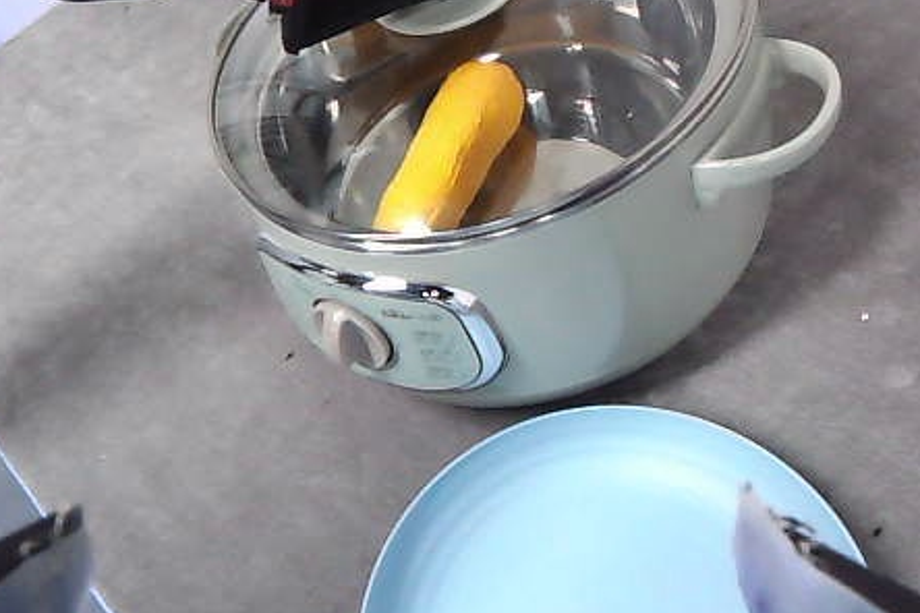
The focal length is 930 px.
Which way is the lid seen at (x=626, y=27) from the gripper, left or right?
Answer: right
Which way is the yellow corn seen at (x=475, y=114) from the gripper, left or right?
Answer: right
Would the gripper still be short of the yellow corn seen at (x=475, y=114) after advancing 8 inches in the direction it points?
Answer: yes
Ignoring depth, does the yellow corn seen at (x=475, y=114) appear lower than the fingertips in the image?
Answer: no
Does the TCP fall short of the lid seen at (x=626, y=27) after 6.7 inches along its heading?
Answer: yes
